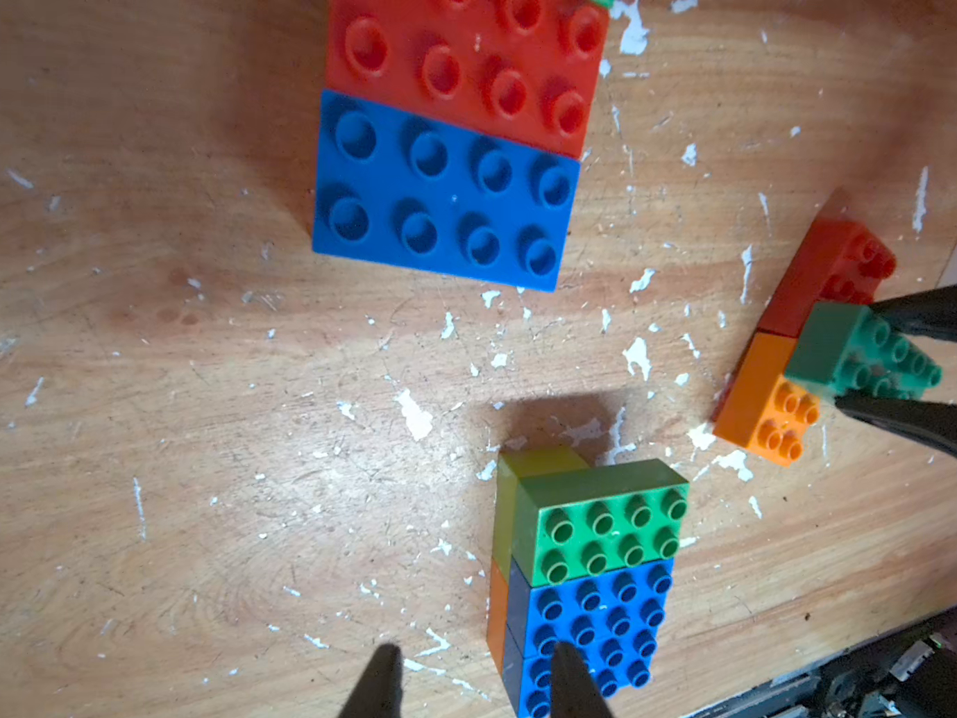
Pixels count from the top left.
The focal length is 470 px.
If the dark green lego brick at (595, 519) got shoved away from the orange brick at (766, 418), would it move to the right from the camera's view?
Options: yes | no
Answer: no
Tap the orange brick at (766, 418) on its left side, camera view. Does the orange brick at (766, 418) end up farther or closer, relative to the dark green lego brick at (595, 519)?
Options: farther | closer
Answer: farther
